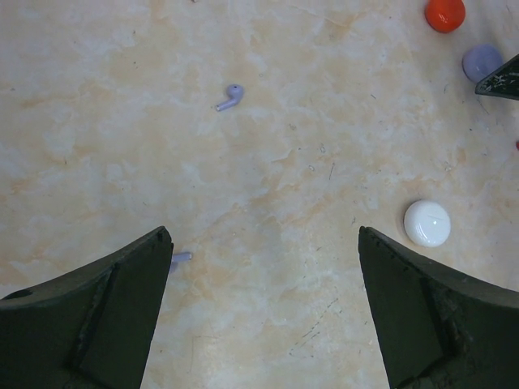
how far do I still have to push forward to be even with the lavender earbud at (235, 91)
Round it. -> 19 centimetres
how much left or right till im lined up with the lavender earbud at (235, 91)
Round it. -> left 3 centimetres
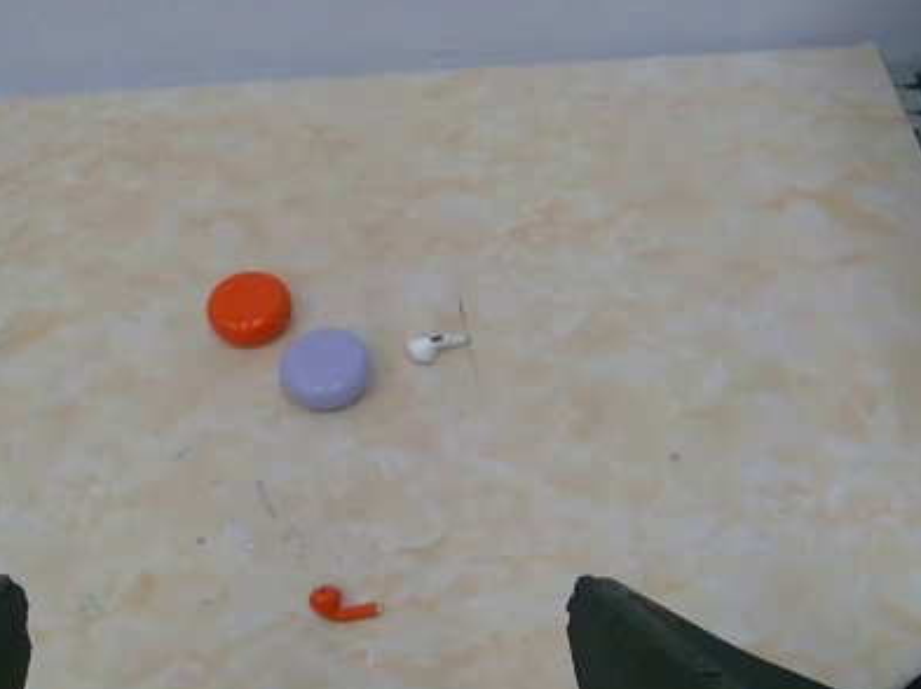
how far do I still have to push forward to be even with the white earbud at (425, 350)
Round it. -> 29 centimetres
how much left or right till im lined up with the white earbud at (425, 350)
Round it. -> right 6 centimetres
